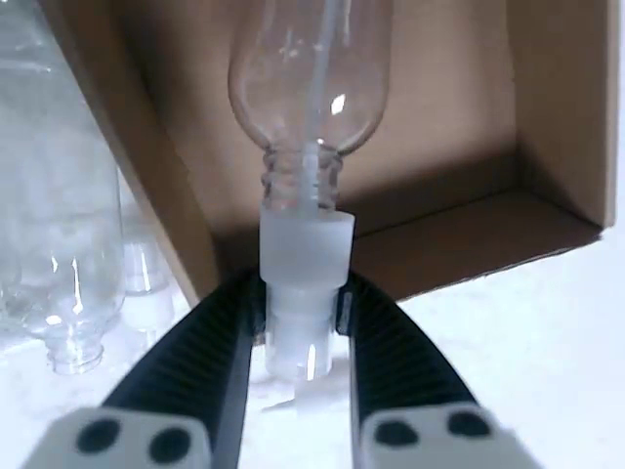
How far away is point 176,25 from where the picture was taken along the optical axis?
0.543 feet

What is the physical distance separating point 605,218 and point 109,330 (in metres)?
0.220

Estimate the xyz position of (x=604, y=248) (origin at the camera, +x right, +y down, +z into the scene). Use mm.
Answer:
(149, 7, 234)

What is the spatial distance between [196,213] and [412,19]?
11.8cm

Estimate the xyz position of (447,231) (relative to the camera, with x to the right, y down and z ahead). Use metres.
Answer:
(0.056, -0.002, 0.199)

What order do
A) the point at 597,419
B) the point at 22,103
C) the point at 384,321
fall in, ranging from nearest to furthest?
the point at 384,321, the point at 22,103, the point at 597,419

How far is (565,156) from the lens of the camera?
0.581ft

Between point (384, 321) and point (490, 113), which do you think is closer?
point (384, 321)

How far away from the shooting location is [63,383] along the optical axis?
220 mm

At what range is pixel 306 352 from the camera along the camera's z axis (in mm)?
131

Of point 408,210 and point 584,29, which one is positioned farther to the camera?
point 408,210

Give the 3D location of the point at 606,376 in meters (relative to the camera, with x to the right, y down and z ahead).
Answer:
(0.172, 0.086, 0.266)

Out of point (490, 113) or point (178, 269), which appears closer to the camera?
point (178, 269)

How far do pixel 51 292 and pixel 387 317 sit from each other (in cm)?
16.5

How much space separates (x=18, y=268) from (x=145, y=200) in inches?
4.05

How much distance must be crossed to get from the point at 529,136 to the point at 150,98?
15.9cm

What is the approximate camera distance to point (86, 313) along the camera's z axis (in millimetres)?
206

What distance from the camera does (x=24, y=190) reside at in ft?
0.595

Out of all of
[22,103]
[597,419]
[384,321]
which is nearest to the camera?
[384,321]

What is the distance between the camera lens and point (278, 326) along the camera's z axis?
129 millimetres

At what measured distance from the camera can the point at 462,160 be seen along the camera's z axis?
0.203 m

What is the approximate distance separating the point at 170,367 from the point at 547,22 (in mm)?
169

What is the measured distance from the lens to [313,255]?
0.393 feet
